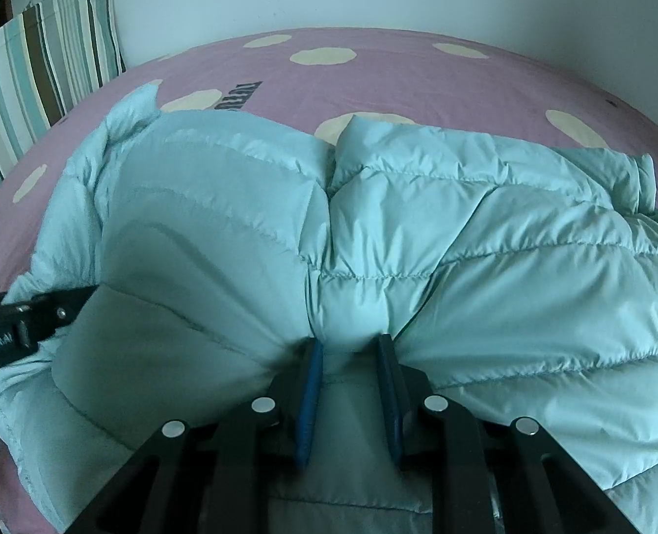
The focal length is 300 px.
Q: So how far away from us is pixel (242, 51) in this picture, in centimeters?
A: 39.2 cm.
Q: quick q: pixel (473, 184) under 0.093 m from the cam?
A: Nope.
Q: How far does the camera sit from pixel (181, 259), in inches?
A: 4.8 in.
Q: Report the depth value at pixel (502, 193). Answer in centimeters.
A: 13.5 cm.
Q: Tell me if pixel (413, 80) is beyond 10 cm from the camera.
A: Yep.
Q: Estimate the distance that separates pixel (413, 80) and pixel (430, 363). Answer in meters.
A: 0.298 m.
